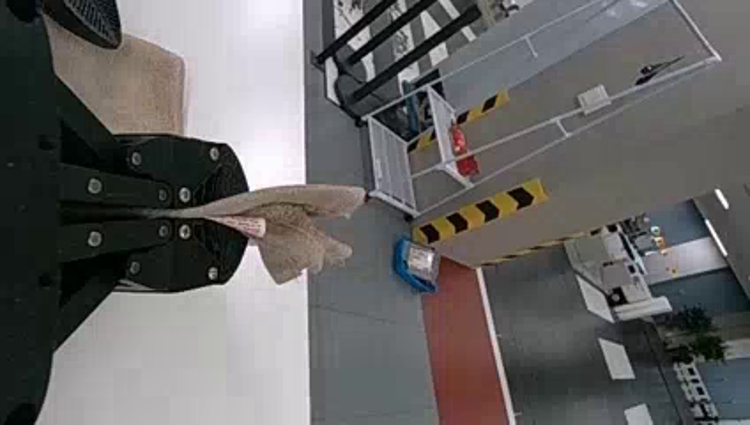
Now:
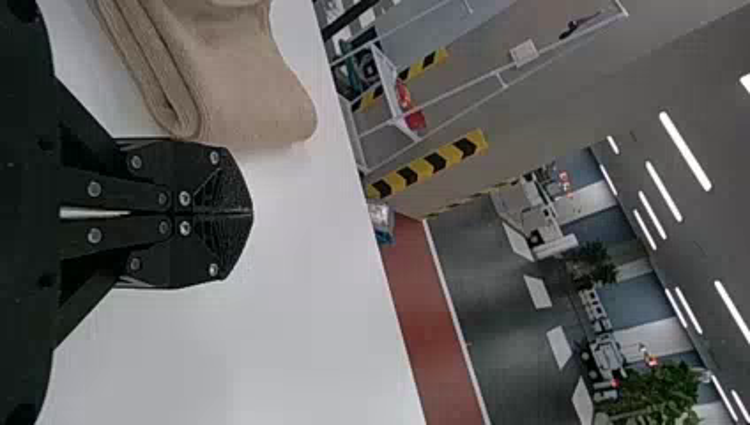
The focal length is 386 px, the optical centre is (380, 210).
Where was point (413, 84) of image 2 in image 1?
[468, 128]
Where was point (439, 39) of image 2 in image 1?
[504, 82]
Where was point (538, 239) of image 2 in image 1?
[621, 298]
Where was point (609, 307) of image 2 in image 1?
[714, 389]
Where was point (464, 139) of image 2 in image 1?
[520, 188]
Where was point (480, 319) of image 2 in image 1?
[537, 386]
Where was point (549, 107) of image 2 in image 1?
[619, 159]
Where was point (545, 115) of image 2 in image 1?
[615, 168]
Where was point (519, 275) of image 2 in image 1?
[593, 337]
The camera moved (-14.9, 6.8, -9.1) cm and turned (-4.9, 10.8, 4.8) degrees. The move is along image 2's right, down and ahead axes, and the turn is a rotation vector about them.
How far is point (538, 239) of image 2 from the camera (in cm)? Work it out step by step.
Match in image 1: (621, 298)
Lens distortion: small
Without the rotation = (621, 298) rotated by (4.9, -10.8, -4.8) degrees = (532, 242)
Parallax in x = 532 − 538 = -6 px, too small to triangulate
Depth by eye ≈ 861.7 cm
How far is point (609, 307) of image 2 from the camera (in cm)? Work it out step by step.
Match in image 1: (714, 389)
Lens distortion: small
Without the rotation = (714, 389) rotated by (4.9, -10.8, -4.8) degrees = (606, 310)
Parallax in x = 606 − 609 = -3 px, too small to triangulate
Depth by eye ≈ 1196.8 cm
